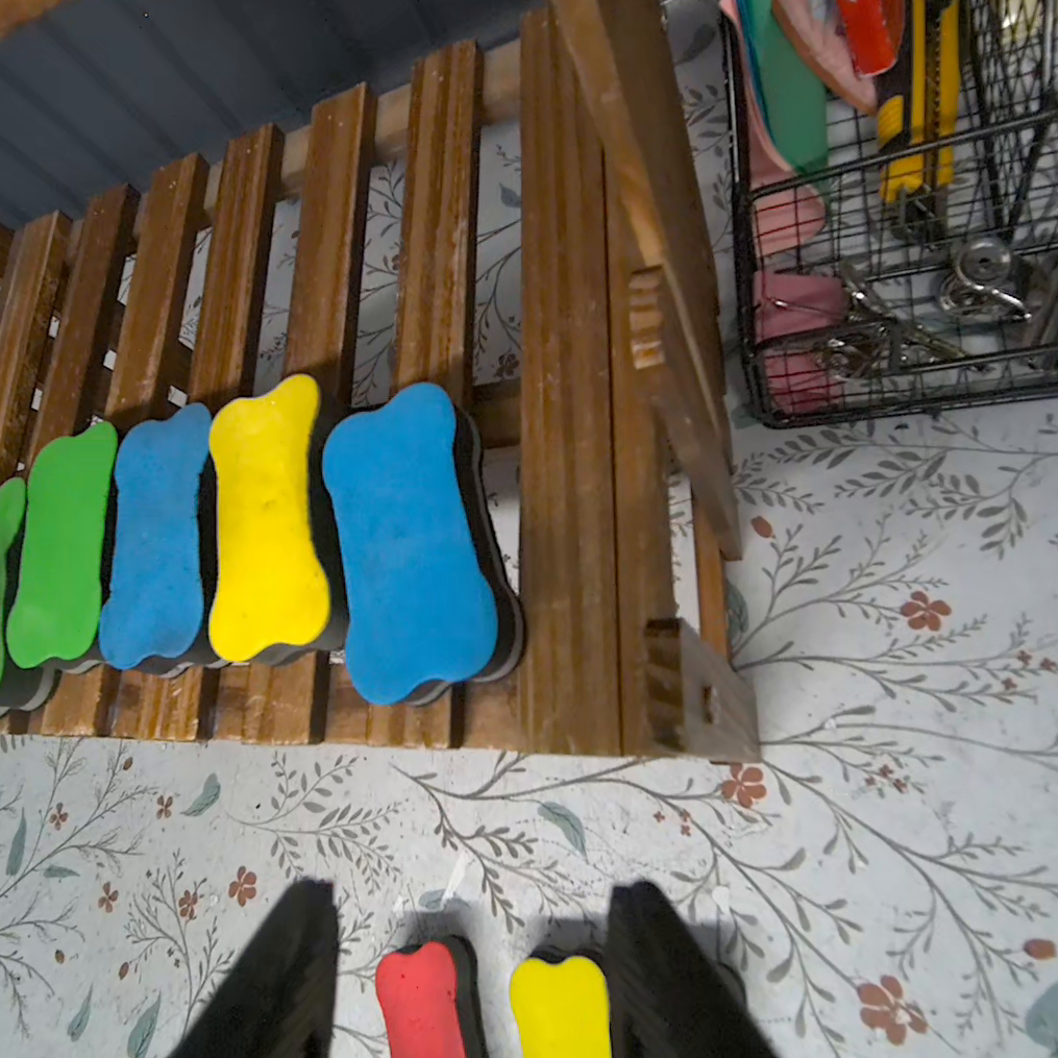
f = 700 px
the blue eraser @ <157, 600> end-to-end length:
0.073 m
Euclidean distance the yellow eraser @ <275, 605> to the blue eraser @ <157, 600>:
0.043 m
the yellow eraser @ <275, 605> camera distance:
0.180 m
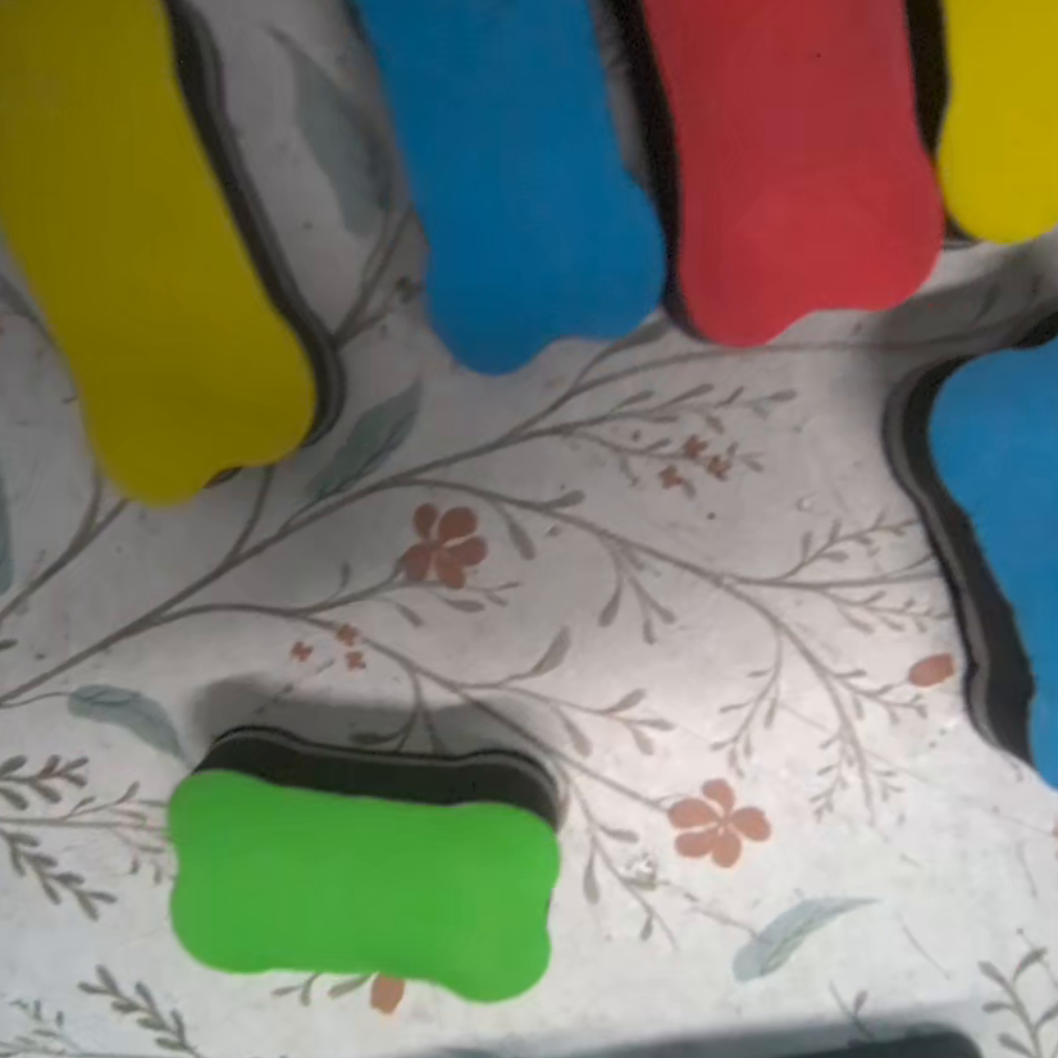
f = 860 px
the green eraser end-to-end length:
0.069 m
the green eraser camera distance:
0.153 m
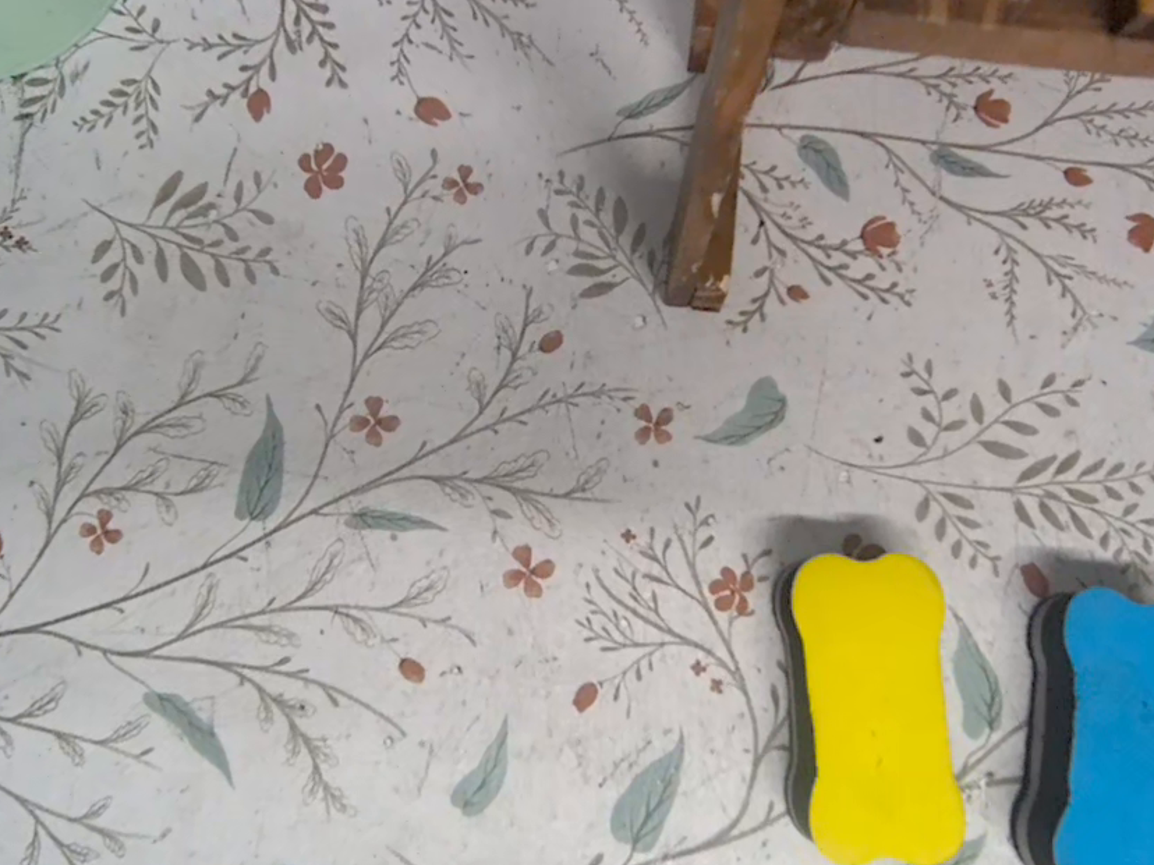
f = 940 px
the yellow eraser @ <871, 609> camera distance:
0.242 m
